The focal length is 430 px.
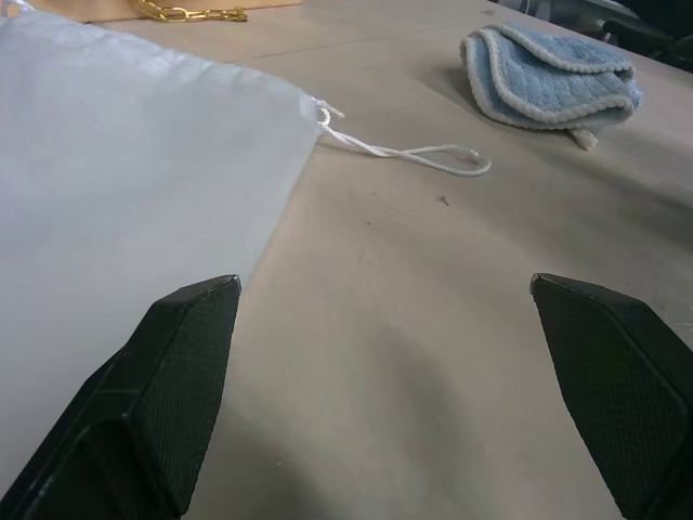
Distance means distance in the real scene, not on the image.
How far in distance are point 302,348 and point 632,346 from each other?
3.86 inches

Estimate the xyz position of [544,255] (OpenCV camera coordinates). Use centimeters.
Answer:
(9.6, -0.3, 20.6)

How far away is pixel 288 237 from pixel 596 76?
0.945ft

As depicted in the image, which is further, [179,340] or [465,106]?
[465,106]

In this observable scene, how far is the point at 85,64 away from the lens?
22.5cm

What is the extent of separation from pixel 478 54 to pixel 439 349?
279 mm

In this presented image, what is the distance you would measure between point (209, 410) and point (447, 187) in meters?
0.19

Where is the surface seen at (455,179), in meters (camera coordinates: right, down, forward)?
(0.062, -0.047, 0.245)

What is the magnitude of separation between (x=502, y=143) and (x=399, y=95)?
0.289 ft

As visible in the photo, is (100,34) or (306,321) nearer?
(306,321)

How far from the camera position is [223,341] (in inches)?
3.57

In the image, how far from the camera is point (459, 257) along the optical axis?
193mm

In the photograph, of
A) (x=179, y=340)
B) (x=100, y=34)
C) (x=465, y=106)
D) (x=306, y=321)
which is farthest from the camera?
(x=465, y=106)

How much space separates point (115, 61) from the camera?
0.23 meters

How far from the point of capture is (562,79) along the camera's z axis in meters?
0.32

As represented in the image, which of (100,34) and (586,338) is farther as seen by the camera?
(100,34)

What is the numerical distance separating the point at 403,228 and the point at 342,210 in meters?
0.03

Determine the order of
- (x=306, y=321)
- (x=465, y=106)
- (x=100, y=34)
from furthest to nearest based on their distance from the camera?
(x=465, y=106)
(x=100, y=34)
(x=306, y=321)

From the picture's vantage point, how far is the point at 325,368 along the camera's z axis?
0.14 m

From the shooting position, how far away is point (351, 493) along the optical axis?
0.11 metres

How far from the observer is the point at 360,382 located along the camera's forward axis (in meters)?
0.14

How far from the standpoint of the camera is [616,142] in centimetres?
33.6

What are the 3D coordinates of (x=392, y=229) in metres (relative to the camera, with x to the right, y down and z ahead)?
(0.021, -0.015, 0.201)
